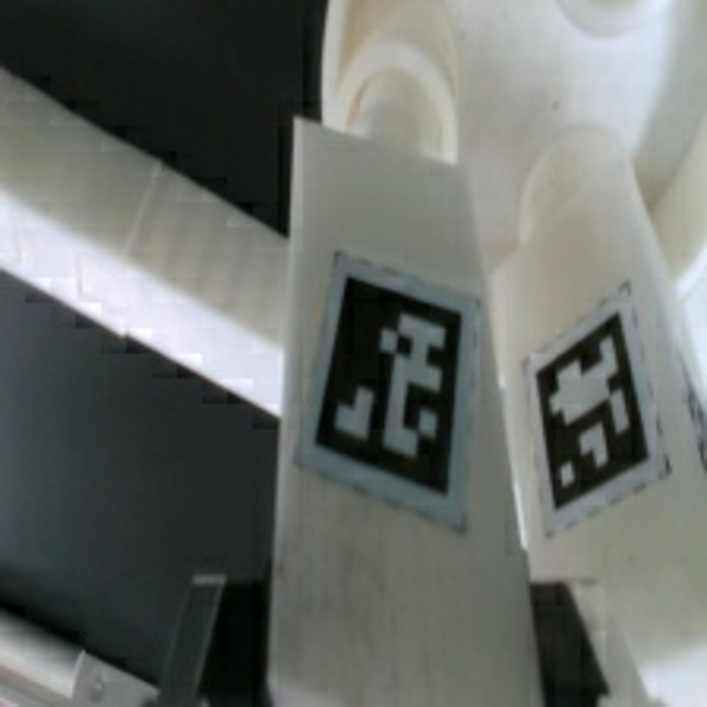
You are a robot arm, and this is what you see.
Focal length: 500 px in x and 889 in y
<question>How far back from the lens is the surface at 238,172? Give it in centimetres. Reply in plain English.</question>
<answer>The z-distance from the camera to the surface at 238,172 is 17.5 centimetres.</answer>
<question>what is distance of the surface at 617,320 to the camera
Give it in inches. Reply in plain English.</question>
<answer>From the viewpoint of this photo, the surface at 617,320 is 4.4 inches away.</answer>
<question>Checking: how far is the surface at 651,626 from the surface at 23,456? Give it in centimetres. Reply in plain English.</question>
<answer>Between the surface at 651,626 and the surface at 23,456, the distance is 29.8 centimetres.</answer>
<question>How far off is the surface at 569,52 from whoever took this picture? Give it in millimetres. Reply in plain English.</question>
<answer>Measured from the camera, the surface at 569,52 is 134 millimetres away.</answer>
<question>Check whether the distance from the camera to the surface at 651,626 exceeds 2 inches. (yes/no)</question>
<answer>Yes.</answer>
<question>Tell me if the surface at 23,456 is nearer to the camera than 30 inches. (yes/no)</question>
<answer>Yes.</answer>
